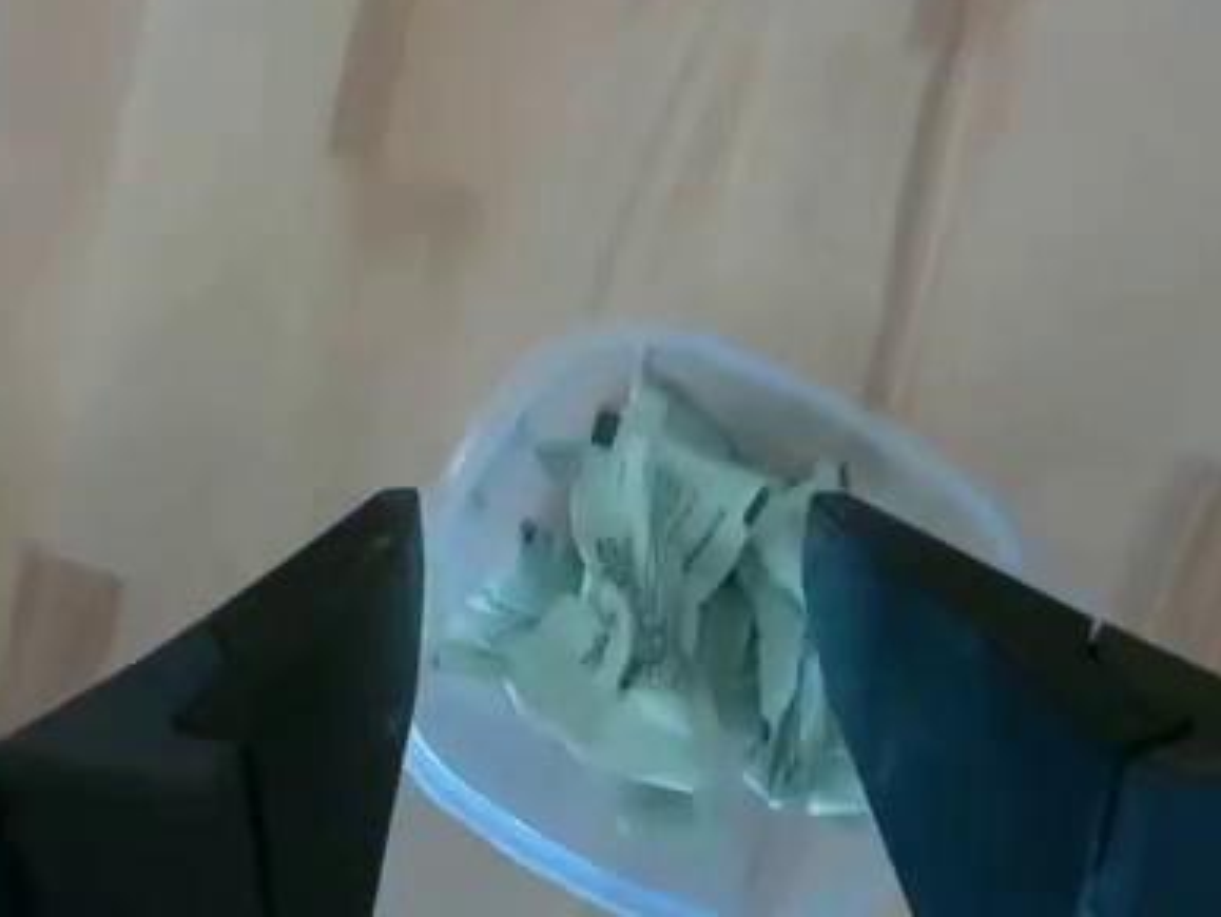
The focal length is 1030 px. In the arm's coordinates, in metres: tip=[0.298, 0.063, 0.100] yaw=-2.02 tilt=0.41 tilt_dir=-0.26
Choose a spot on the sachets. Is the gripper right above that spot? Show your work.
Sachets: at (672, 633)
Where the gripper would land: (618, 499)
Offset right in the picture ≈ 0.009 m
Offset up in the picture ≈ -0.020 m
Picture right, in the arm's axes = (cos(yaw), sin(yaw)) = (cos(-2.02), sin(-2.02)) = (-0.434, -0.901)
Picture up, in the arm's axes = (-sin(yaw), cos(yaw)) = (0.901, -0.434)
Move = offset right · picture right + offset up · picture up = 0.009 · (-0.434, -0.901) + (-0.020) · (0.901, -0.434) = (-0.022, 0.001) m
New position = tip + move = (0.298, 0.063) + (-0.022, 0.001) = (0.276, 0.064) m
Length of the move = √((-0.022)² + 0.001²) = 0.022 m
Lined up (within 0.02 m)? 0.022 ≥ 0.02, so no
